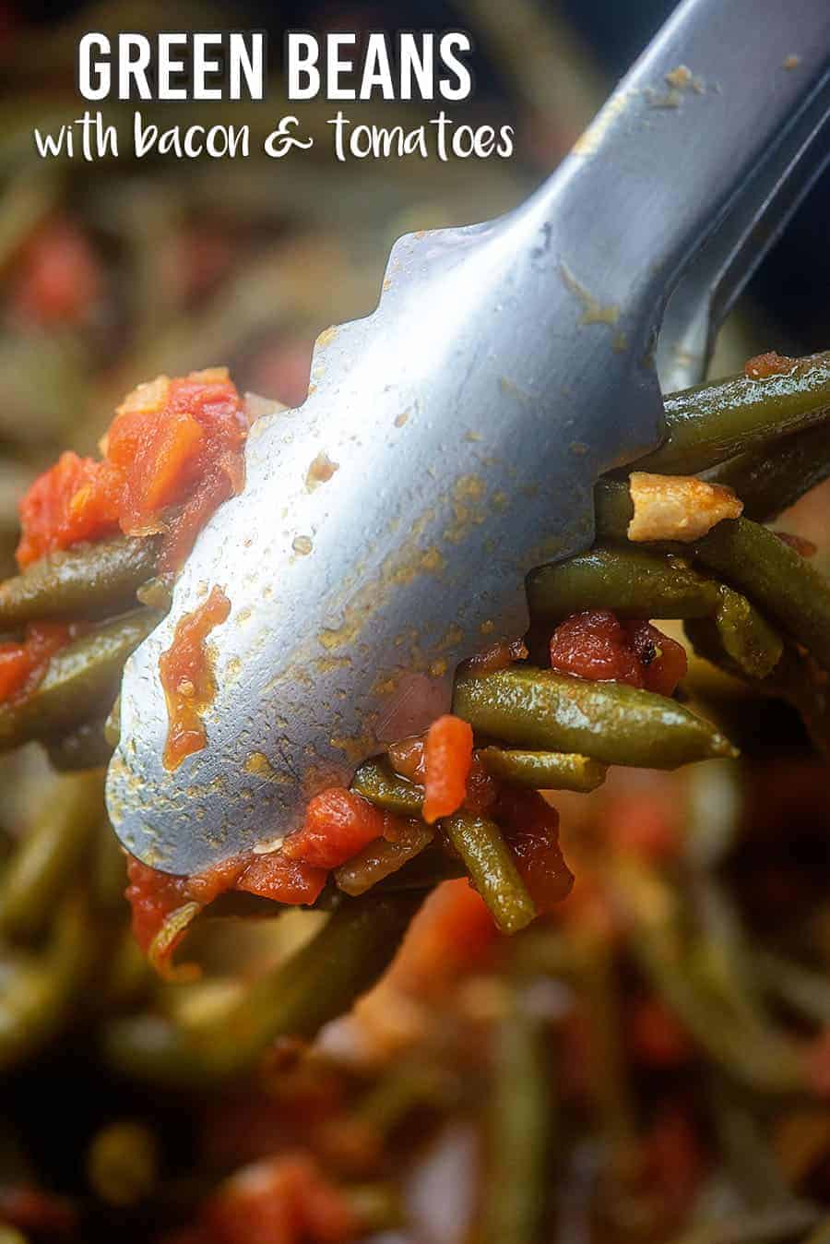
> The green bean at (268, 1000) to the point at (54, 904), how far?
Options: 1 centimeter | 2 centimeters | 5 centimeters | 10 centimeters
5 centimeters
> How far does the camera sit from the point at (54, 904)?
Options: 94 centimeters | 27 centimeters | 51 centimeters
27 centimeters
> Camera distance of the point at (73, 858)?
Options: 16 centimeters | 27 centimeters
27 centimeters
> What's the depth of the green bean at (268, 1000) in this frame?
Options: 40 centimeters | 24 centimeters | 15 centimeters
24 centimeters
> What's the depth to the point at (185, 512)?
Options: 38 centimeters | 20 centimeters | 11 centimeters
20 centimeters
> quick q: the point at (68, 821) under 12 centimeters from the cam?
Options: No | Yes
No
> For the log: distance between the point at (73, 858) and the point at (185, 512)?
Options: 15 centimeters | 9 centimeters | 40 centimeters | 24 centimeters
9 centimeters
